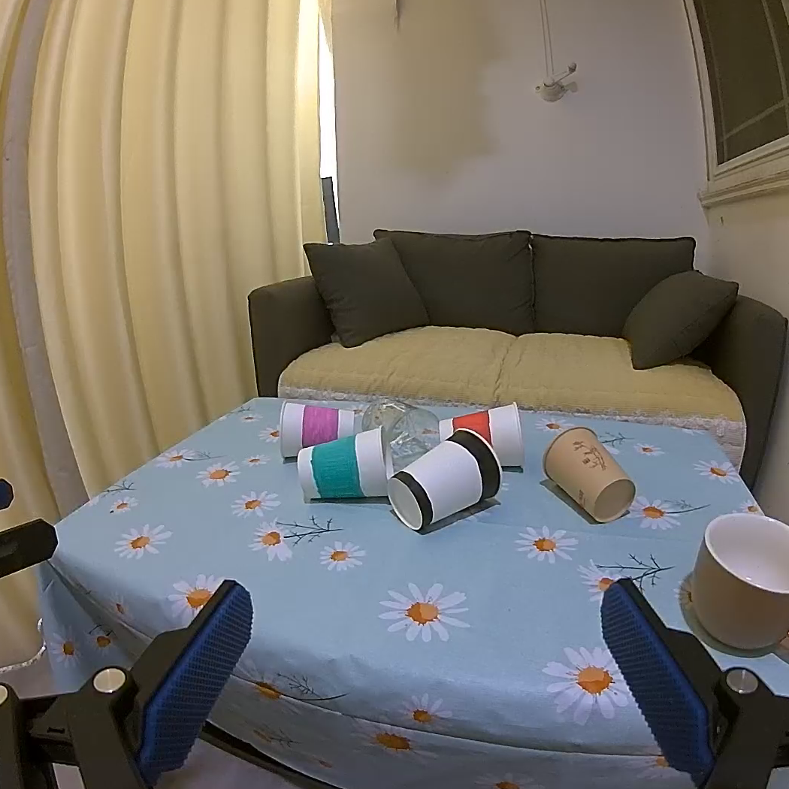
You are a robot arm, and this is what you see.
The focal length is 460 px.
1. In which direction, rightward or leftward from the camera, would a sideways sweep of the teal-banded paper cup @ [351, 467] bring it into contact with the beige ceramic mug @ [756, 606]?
rightward
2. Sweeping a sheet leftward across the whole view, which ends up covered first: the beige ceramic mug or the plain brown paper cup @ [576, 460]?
the beige ceramic mug
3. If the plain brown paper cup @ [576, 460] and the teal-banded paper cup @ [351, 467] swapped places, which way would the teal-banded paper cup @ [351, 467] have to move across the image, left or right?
right
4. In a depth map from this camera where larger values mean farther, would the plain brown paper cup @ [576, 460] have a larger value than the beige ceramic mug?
yes
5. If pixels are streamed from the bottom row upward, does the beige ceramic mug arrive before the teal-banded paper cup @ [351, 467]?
yes
